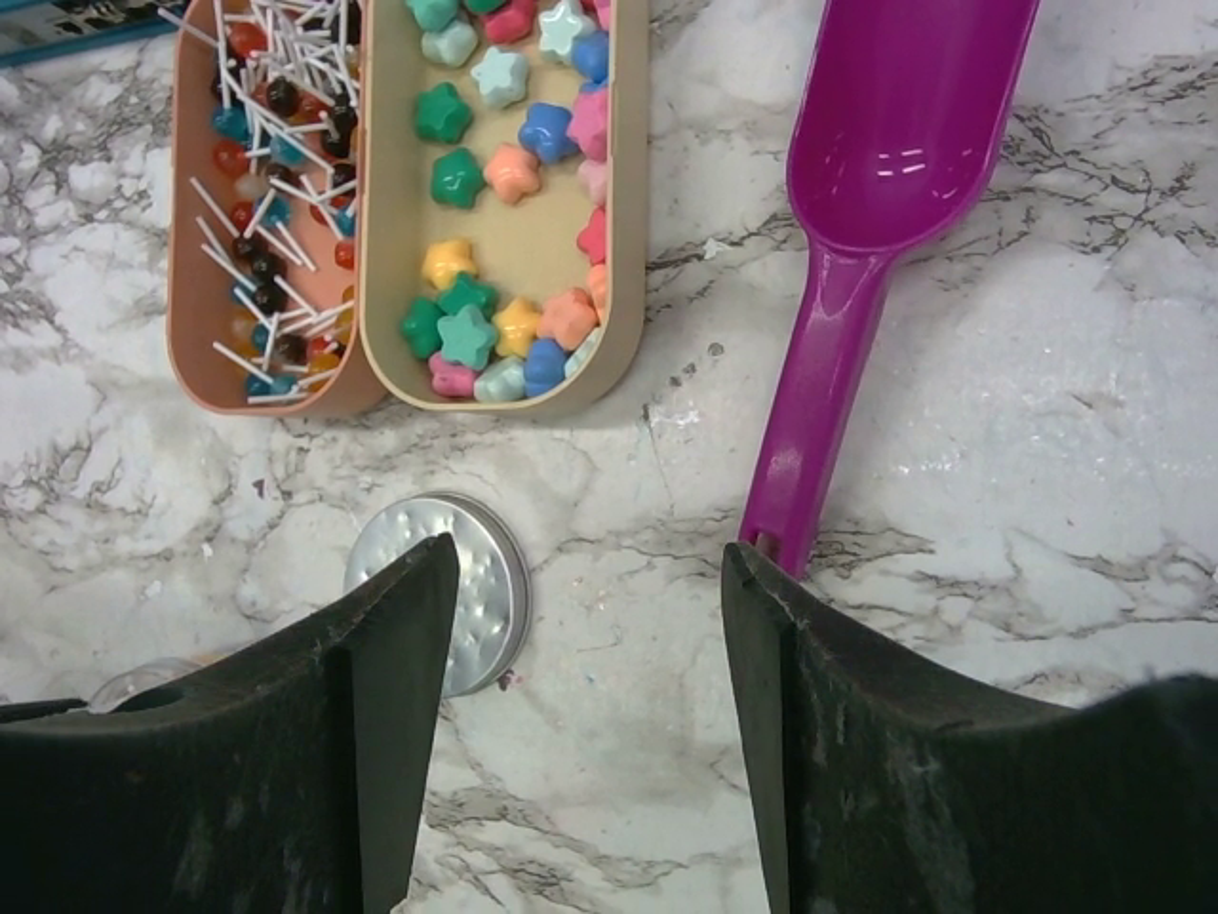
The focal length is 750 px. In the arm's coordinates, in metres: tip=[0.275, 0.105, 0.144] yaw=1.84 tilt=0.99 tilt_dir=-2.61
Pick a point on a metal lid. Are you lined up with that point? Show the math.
Metal lid: at (491, 598)
Spot straight below the gripper: (733, 537)
Error right in the image ≈ -0.093 m
Error up in the image ≈ -0.023 m
Image right, in the arm's axes = (cos(yaw), sin(yaw)) = (cos(1.84), sin(1.84)) = (-0.266, 0.964)
Image up, in the arm's axes = (-sin(yaw), cos(yaw)) = (-0.964, -0.266)
Move = error right × image right + error up × image up = -0.093 × (-0.266, 0.964) + (-0.023) × (-0.964, -0.266) = (0.047, -0.084) m
Target = tip + move = (0.275, 0.105) + (0.047, -0.084) = (0.322, 0.021) m
Length of the move = √(0.047² + (-0.084)²) = 0.096 m
Lined up (within 0.02 m)? 0.096 ≥ 0.02, so no
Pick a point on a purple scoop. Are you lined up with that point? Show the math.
Purple scoop: at (910, 84)
Spot straight below the gripper: (733, 537)
Error right in the image ≈ 0.065 m
Error up in the image ≈ 0.135 m
Image right, in the arm's axes = (cos(yaw), sin(yaw)) = (cos(1.84), sin(1.84)) = (-0.266, 0.964)
Image up, in the arm's axes = (-sin(yaw), cos(yaw)) = (-0.964, -0.266)
Move = error right × image right + error up × image up = 0.065 × (-0.266, 0.964) + 0.135 × (-0.964, -0.266) = (-0.147, 0.027) m
Target = tip + move = (0.275, 0.105) + (-0.147, 0.027) = (0.128, 0.132) m
Length of the move = √((-0.147)² + 0.027²) = 0.149 m
Lined up (within 0.02 m)? 0.149 ≥ 0.02, so no
